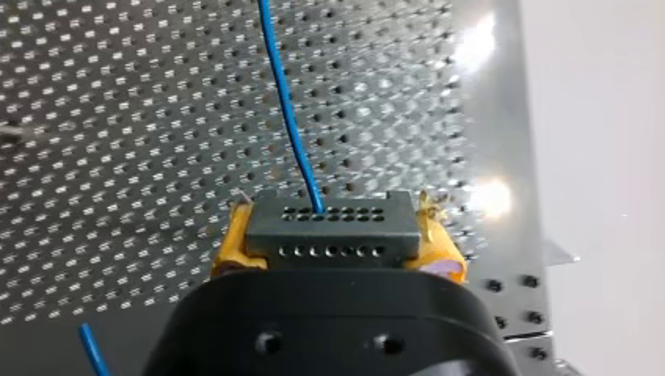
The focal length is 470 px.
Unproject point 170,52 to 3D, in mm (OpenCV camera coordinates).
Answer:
(-130, -114, 381)

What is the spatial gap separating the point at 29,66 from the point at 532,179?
419mm

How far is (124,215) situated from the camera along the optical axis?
386 mm

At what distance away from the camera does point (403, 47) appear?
38.0 cm

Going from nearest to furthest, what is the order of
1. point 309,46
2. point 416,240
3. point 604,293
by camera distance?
point 416,240 < point 309,46 < point 604,293

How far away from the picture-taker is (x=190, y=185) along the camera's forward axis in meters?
0.384

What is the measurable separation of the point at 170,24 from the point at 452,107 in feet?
0.780

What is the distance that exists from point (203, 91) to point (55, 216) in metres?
0.159

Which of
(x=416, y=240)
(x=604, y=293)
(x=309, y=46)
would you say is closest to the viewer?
(x=416, y=240)

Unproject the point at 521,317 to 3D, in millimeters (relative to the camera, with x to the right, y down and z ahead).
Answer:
(156, 102, 387)

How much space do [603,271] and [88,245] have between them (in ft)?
1.424

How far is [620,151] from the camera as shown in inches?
15.74

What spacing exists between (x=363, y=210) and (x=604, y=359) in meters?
0.400

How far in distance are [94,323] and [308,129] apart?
0.238m

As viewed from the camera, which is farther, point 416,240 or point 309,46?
point 309,46

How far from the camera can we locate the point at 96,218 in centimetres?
38.6

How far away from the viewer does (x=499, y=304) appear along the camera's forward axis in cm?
38.6

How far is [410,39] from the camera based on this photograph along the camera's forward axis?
0.379 m

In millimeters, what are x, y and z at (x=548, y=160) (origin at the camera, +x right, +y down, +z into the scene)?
(183, -28, 397)

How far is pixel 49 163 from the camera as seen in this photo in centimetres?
38.4

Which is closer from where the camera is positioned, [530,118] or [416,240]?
[416,240]

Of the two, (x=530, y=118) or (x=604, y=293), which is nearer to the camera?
(x=530, y=118)

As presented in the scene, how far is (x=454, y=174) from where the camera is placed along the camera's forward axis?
38.4cm
